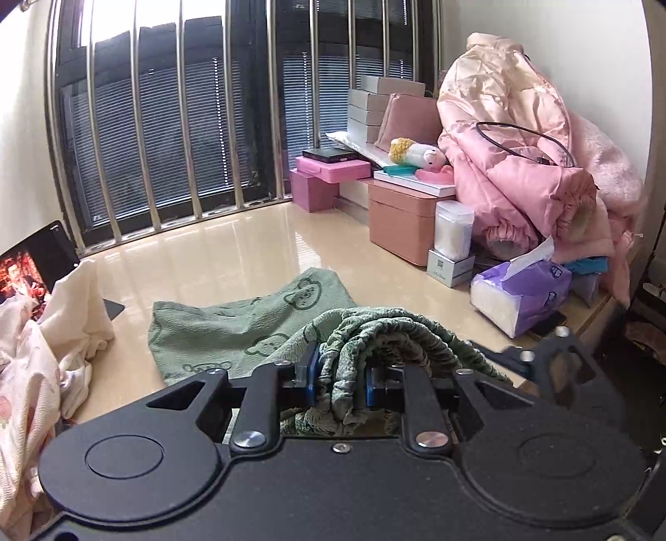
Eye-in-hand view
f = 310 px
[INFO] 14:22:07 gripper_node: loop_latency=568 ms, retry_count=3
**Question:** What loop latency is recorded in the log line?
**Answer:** 568 ms

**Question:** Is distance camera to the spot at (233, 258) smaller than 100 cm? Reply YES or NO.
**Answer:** YES

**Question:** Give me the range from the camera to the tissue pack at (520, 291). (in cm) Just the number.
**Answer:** 33.6

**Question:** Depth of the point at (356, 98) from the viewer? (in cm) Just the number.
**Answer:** 77.4

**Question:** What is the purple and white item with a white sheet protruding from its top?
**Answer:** A pack of tissues

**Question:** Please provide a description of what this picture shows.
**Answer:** A black gripper is positioned in front of a green cloth item on a glossy beige surface beside a barred window, with boxes, a tissue pack and pink clothing piled to the right.

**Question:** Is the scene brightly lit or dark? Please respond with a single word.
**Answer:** Bright

